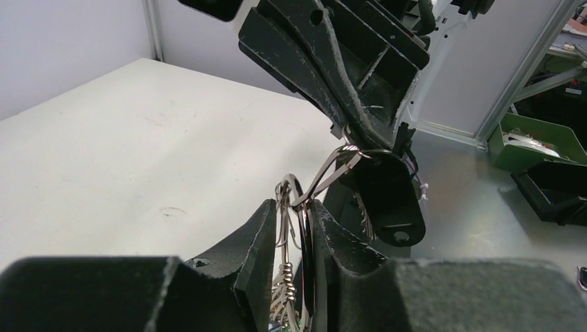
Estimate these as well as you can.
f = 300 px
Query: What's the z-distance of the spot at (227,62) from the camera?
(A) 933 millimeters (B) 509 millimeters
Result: A
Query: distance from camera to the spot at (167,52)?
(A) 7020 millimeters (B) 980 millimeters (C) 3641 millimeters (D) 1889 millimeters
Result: B
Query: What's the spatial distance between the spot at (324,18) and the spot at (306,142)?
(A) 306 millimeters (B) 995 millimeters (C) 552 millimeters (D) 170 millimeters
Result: C
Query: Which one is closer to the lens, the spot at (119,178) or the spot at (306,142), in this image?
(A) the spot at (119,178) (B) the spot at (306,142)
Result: A
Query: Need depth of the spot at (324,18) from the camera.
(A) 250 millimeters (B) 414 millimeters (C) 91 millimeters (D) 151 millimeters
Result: D
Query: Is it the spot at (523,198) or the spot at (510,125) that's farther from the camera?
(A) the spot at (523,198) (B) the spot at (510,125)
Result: B
